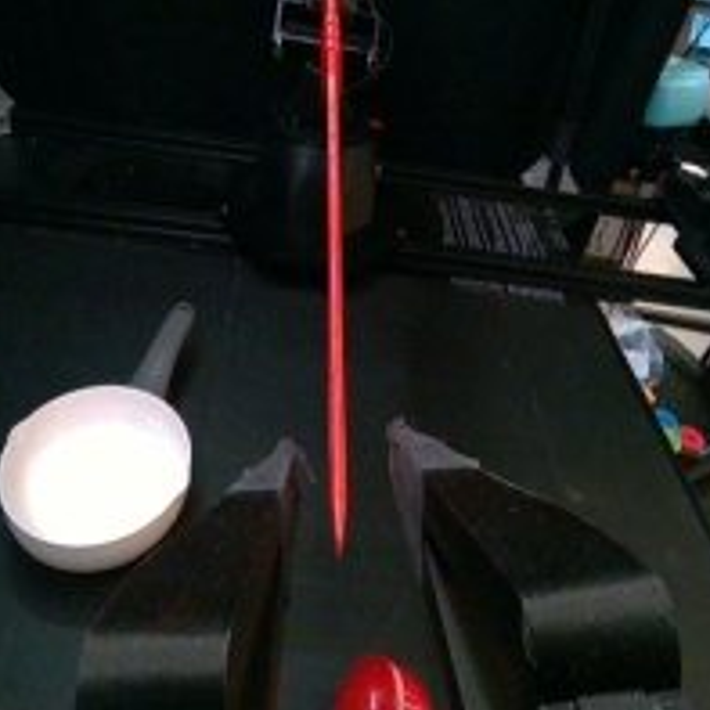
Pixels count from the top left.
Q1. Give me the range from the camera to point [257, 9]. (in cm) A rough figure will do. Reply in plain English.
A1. In camera coordinates, point [257, 9] has a depth of 70 cm.

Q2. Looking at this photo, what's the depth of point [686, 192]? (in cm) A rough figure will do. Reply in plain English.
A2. From the viewpoint of this photo, point [686, 192] is 77 cm away.

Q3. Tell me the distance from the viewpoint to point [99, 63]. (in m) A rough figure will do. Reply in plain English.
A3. Point [99, 63] sits 0.71 m from the camera.

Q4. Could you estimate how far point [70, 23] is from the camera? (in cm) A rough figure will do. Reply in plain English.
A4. The distance from the camera to point [70, 23] is 69 cm.

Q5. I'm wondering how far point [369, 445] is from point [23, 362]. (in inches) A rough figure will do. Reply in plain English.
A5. A straight line from point [23, 362] to point [369, 445] would be 11 in long.

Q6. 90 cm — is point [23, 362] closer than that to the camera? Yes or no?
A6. yes

